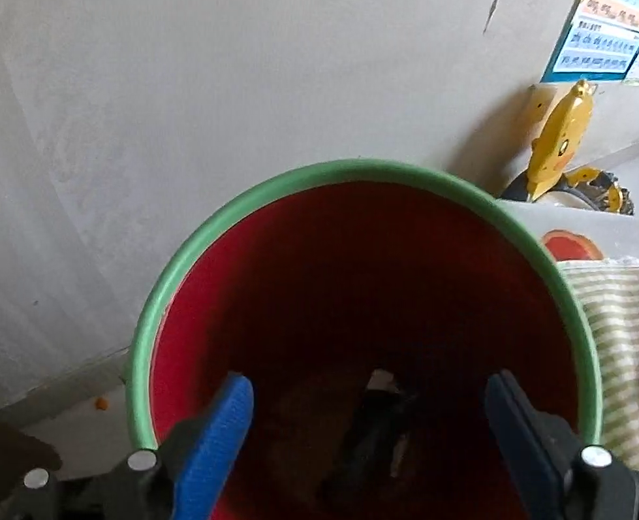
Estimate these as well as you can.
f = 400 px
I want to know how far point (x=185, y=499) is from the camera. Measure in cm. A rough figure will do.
7 centimeters
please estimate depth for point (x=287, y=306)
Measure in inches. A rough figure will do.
12 inches
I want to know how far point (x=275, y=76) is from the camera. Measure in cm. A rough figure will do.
36 centimeters
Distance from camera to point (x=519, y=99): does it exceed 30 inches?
nope
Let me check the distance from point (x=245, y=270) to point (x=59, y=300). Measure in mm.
333 millimeters
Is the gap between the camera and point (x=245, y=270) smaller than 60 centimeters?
yep
